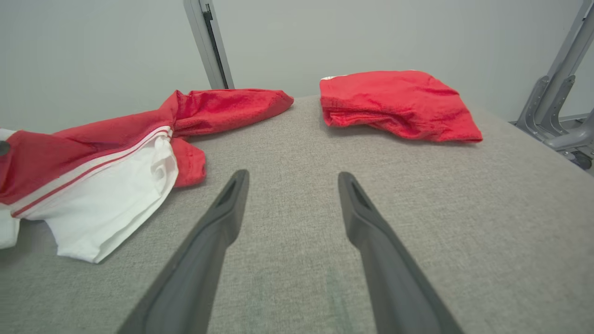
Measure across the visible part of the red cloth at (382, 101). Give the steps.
Physical size ≈ 16.2 cm
Edges: (321, 96), (467, 110)
Size in pixels = √((467 − 321)² + (110 − 96)²) = 147 px
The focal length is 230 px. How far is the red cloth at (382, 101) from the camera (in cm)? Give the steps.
Depth = focal length × physical size / size in pixels = 230 × 16.2 / 147 = 25.3 cm
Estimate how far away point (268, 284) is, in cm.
14.6
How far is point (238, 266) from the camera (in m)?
0.16
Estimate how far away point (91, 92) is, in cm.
63.0
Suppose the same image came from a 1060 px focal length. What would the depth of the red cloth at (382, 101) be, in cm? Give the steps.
Depth = focal length × physical size / size in pixels = 1060 × 16.2 / 147 = 116.8 cm
